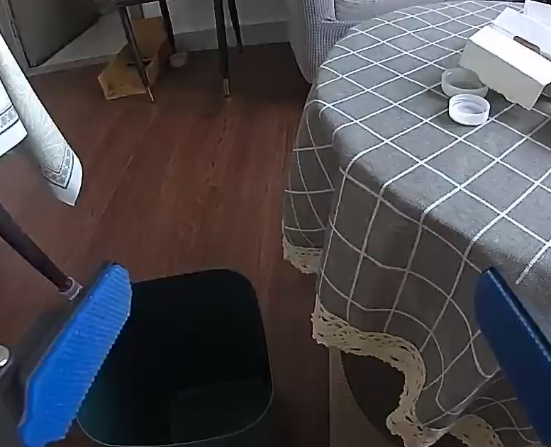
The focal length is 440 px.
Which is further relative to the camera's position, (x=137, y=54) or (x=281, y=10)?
(x=281, y=10)

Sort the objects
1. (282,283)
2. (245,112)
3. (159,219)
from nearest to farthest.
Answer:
1. (282,283)
2. (159,219)
3. (245,112)

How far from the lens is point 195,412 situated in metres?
0.676

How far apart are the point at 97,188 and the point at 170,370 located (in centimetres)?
68.3

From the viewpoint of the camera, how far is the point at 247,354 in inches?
26.15

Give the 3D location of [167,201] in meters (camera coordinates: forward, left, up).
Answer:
(1.089, 0.274, 0.051)

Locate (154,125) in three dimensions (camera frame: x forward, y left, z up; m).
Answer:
(1.387, 0.407, 0.317)

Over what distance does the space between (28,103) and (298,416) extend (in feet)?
2.045

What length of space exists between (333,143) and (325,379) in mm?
519

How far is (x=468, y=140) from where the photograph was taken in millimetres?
269

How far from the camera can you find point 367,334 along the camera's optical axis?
0.305m

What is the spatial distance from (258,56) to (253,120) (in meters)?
0.511

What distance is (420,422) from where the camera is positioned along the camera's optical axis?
10.07 inches

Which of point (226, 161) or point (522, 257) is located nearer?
point (522, 257)

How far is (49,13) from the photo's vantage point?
2.116 meters

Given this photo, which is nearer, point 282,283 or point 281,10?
point 282,283

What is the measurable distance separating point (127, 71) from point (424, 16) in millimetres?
1524

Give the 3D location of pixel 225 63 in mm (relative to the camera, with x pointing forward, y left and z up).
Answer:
(1409, 174, 540)

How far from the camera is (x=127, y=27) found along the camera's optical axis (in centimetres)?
134.7

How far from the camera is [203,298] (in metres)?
0.565

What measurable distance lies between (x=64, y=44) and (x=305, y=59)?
1.881 m

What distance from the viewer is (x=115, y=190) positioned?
1155 millimetres

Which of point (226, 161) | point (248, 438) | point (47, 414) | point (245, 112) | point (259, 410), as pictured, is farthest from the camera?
point (245, 112)
